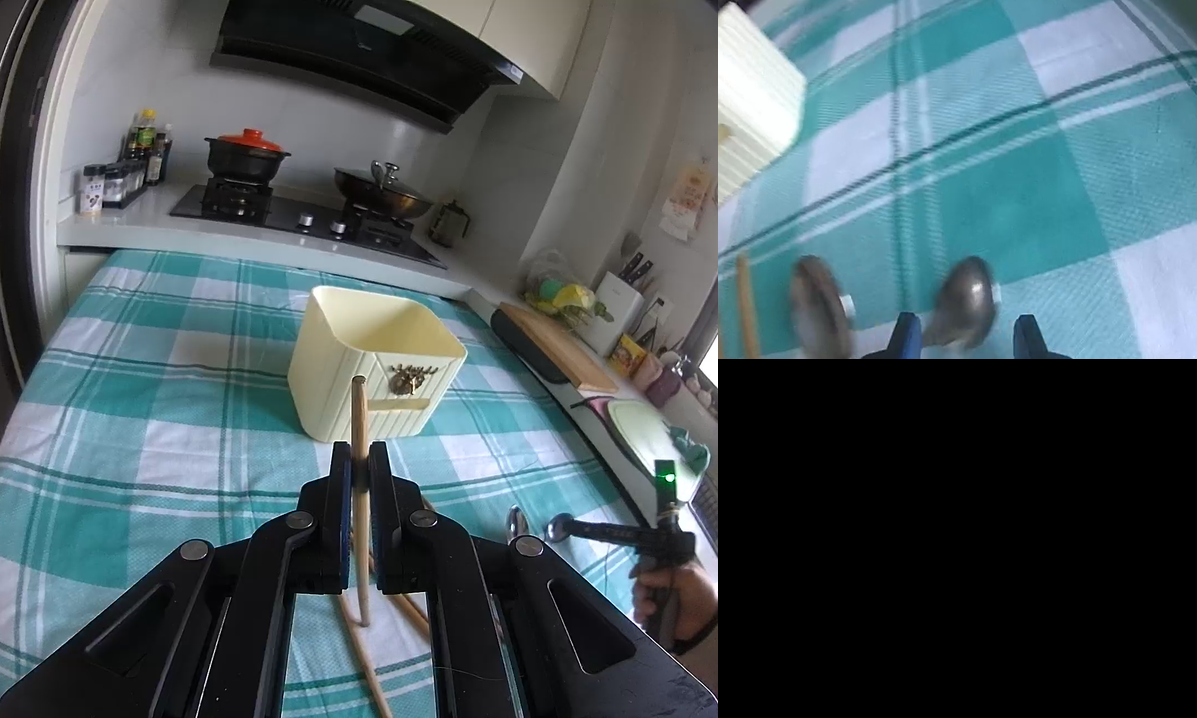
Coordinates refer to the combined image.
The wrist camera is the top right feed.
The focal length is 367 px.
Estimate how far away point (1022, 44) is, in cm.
22.6
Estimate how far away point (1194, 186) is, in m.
0.14
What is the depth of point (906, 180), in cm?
21.1
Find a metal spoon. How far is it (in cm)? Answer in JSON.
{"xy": [968, 307], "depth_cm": 14.0}
